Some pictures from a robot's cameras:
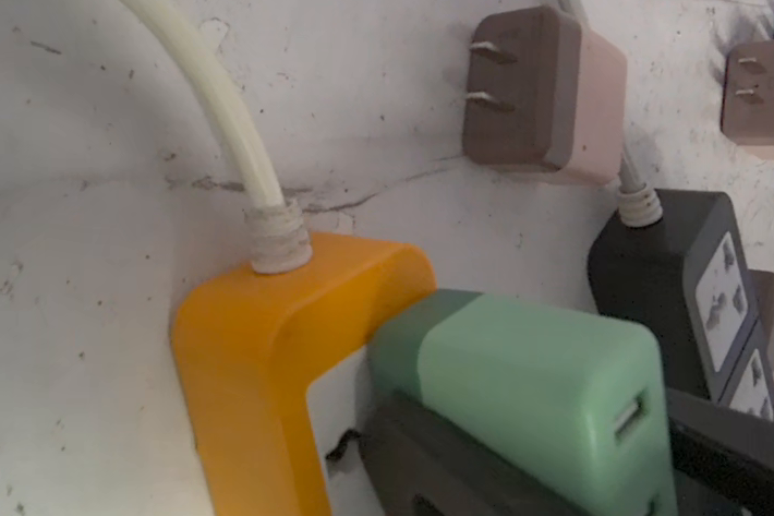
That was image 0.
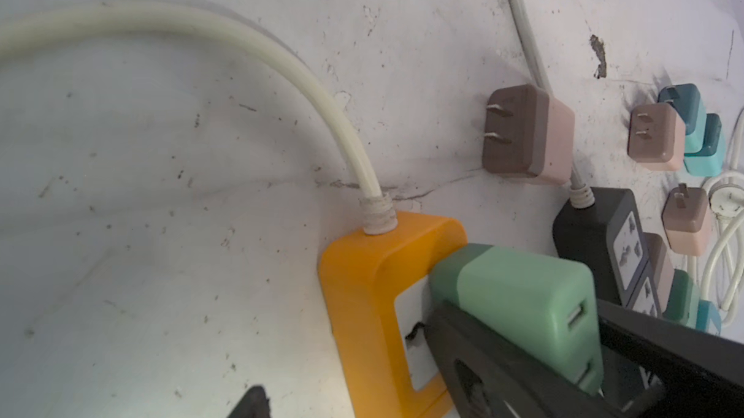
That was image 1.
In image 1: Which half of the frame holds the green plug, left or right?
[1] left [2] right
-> 2
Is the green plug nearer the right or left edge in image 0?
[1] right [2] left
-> 1
